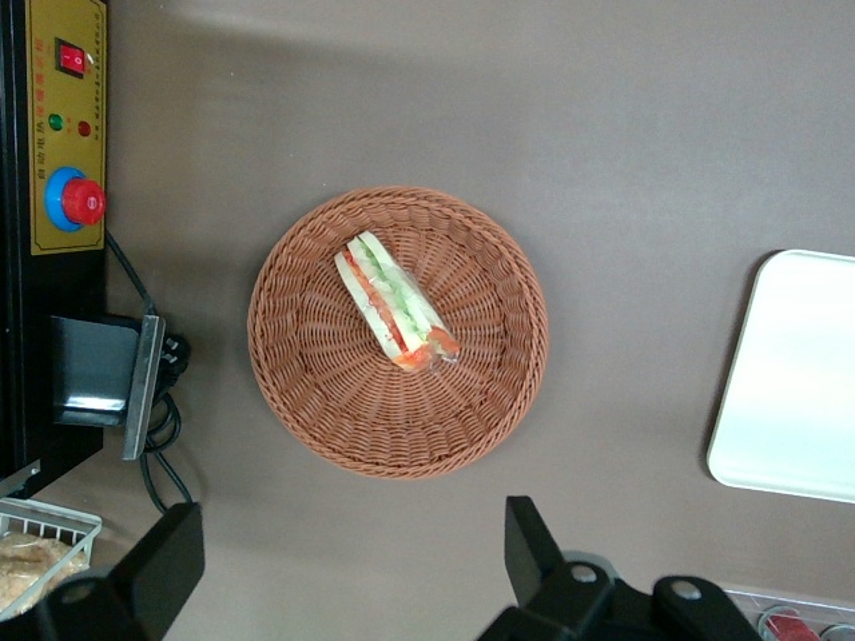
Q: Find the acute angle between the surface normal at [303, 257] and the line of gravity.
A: 62°
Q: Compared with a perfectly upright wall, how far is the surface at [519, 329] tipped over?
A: 27°
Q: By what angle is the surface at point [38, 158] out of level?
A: 88°
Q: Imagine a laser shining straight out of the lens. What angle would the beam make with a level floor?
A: 79°
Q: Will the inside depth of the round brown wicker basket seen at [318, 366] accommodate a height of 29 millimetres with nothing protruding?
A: Yes
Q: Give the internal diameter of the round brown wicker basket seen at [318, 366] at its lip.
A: 273 millimetres
